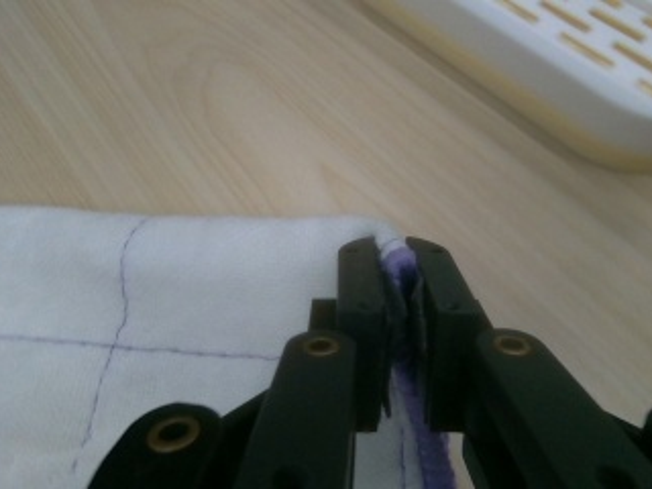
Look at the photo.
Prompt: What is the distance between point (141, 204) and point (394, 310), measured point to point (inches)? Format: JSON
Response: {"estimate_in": 4.2}

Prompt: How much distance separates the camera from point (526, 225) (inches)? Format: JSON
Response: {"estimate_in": 5.4}

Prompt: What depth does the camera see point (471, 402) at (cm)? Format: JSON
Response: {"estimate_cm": 7.0}

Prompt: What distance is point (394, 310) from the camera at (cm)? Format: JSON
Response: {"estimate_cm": 8.8}

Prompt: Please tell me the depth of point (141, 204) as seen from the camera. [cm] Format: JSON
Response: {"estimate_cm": 15.5}

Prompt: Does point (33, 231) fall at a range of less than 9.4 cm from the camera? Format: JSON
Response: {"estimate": false}

